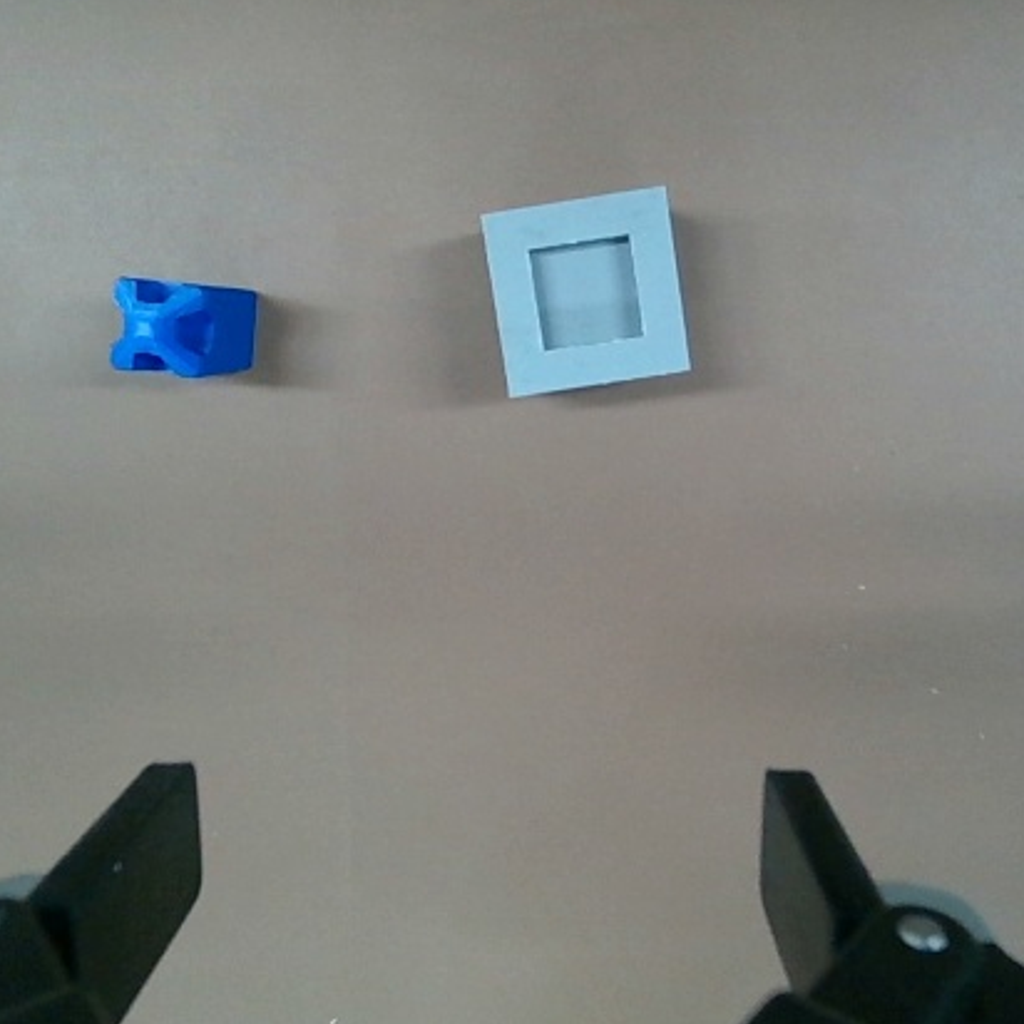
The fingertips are 40.4 centimetres off the tabletop.
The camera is 55.1 centimetres above the tabletop.
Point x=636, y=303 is 7.3 centimetres above the tabletop.
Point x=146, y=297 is 7.8 centimetres above the tabletop.
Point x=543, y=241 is 7.9 centimetres above the tabletop.
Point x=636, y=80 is 0.0 centimetres above the tabletop.
